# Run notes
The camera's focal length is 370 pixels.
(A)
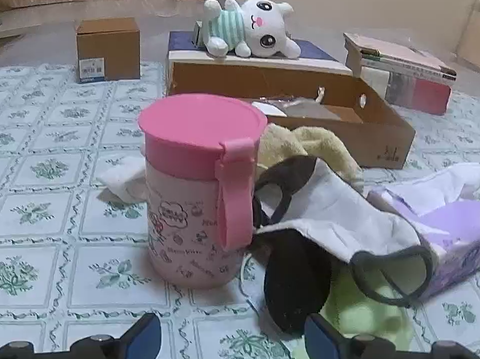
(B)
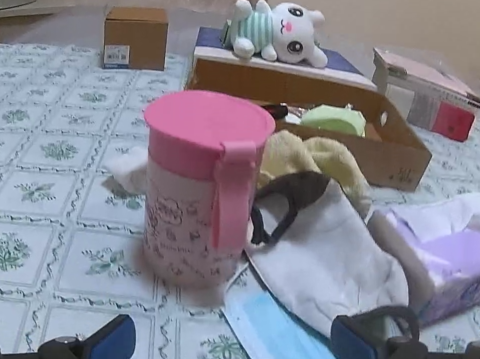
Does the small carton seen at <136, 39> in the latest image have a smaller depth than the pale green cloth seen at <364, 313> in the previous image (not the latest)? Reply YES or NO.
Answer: NO.
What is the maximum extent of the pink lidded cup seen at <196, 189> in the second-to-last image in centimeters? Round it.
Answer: 16
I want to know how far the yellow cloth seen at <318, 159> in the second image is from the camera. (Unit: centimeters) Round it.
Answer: 36
